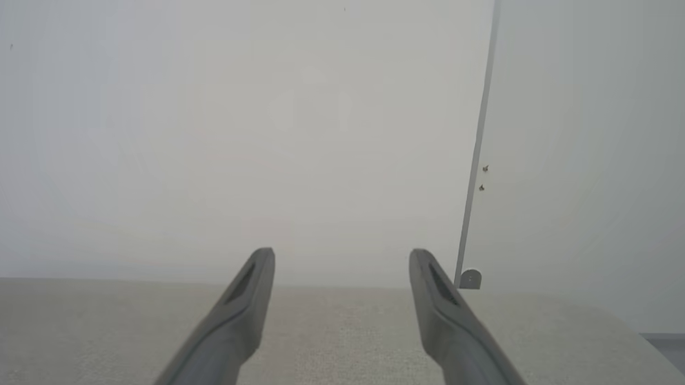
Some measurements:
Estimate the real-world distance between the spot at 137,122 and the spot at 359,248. 43.7 cm
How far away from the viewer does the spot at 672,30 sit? 55.3 cm
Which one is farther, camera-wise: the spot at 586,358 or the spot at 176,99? The spot at 176,99
